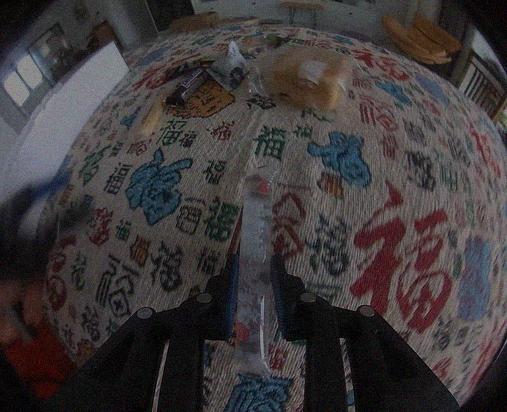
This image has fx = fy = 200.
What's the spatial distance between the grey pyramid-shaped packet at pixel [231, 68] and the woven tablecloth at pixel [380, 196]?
roughly 22.3 centimetres
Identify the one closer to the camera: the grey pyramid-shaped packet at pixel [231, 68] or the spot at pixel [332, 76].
the spot at pixel [332, 76]
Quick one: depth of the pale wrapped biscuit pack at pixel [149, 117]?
roughly 21.0 centimetres
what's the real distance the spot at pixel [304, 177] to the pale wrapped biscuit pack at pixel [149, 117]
roughly 20.7 centimetres
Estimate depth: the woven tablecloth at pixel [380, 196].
roughly 14.0 centimetres
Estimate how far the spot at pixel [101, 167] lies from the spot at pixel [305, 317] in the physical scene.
roughly 26.8 centimetres
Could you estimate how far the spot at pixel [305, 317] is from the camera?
roughly 6.7 centimetres
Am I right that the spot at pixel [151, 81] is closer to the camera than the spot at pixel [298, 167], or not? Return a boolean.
false
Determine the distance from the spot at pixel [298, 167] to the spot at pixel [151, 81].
roughly 31.1 centimetres
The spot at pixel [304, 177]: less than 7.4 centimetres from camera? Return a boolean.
false
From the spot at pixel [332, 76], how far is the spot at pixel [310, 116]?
roughly 5.1 centimetres
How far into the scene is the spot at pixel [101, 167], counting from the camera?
roughly 19.5 centimetres
